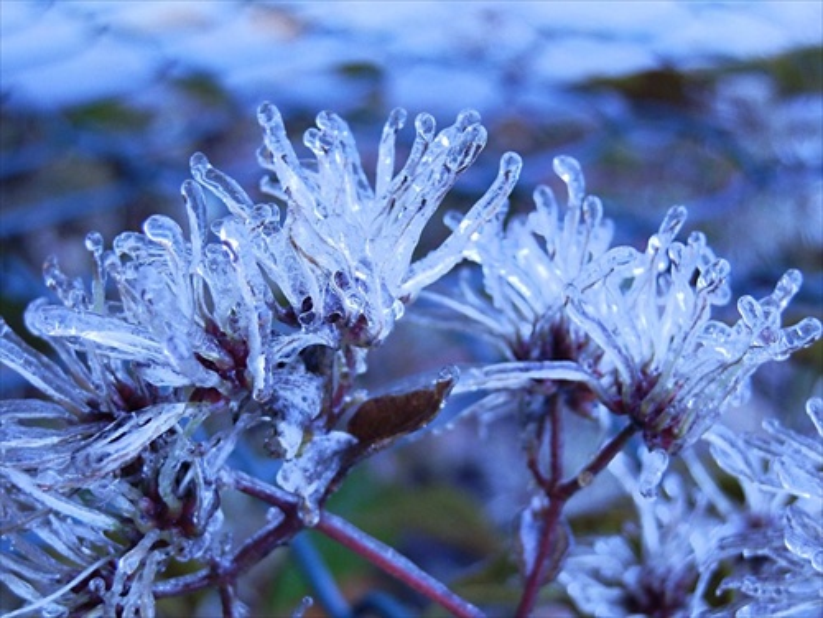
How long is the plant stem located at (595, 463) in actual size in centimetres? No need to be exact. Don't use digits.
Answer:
One centimetre
